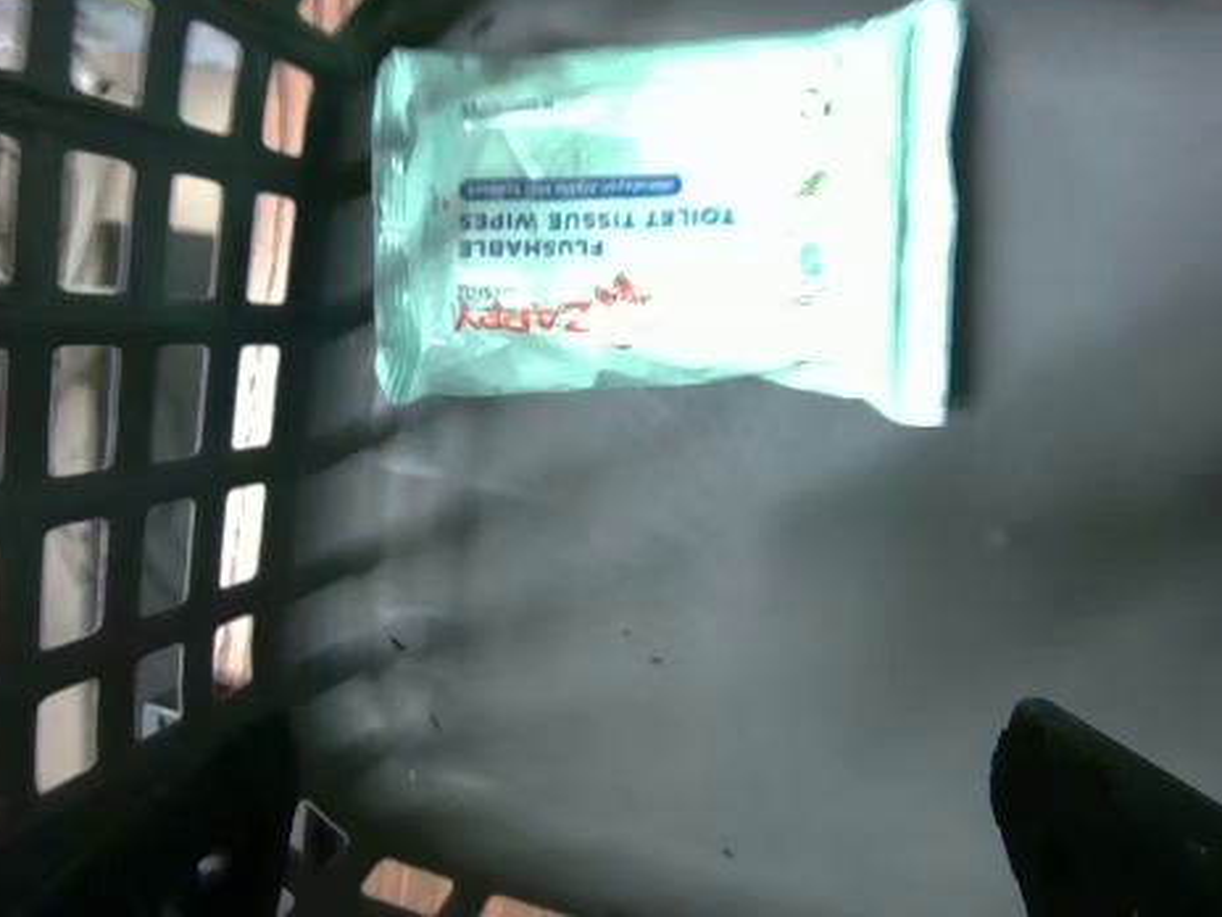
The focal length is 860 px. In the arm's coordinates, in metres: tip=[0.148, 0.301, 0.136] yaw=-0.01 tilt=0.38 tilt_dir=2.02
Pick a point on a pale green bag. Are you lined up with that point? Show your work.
Pale green bag: at (664, 214)
Going straight down, the gripper lands at: (719, 526)
Gap right in the image ≈ -0.011 m
Gap up in the image ≈ 0.072 m
Image right, in the arm's axes = (cos(yaw), sin(yaw)) = (cos(-0.01), sin(-0.01)) = (1.000, -0.010)
Image up, in the arm's axes = (-sin(yaw), cos(yaw)) = (0.010, 1.000)
Move = gap right × image right + gap up × image up = -0.011 × (1.000, -0.010) + 0.072 × (0.010, 1.000) = (-0.010, 0.072) m
New position = tip + move = (0.148, 0.301) + (-0.010, 0.072) = (0.138, 0.373) m
Length of the move = √((-0.010)² + 0.072²) = 0.073 m
Lined up (within 0.02 m)? 0.073 ≥ 0.02, so no
